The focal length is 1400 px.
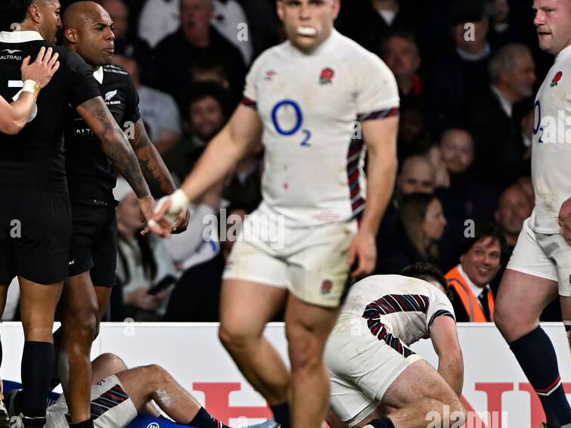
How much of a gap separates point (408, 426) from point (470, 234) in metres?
3.80

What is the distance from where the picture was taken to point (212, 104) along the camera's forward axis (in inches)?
472

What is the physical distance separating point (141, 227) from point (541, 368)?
16.6 ft

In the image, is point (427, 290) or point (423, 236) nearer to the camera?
point (427, 290)

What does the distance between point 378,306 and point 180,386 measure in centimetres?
126

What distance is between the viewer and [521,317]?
281 inches

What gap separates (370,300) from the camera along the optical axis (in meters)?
8.23

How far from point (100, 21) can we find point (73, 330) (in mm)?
1820

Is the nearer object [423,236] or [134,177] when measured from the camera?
[134,177]

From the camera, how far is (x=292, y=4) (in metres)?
5.41

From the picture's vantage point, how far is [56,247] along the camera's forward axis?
746 centimetres

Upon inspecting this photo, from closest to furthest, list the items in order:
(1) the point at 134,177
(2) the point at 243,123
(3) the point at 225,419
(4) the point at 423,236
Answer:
(2) the point at 243,123, (1) the point at 134,177, (3) the point at 225,419, (4) the point at 423,236

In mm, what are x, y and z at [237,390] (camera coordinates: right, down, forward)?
(-317, 1157, 9107)

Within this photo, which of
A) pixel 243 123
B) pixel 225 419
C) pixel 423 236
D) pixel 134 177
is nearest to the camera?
pixel 243 123

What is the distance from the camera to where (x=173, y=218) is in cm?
539

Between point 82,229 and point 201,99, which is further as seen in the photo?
point 201,99

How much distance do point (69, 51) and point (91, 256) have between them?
1.18 m

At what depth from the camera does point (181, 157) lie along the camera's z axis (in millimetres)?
11980

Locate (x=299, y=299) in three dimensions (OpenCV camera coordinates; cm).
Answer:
(5, 33, 530)

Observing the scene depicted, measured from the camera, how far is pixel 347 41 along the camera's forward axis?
5.48 meters

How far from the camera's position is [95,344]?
911 cm

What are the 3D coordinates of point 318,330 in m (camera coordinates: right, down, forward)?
(0.13, 0.44, 5.29)

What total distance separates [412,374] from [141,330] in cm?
209
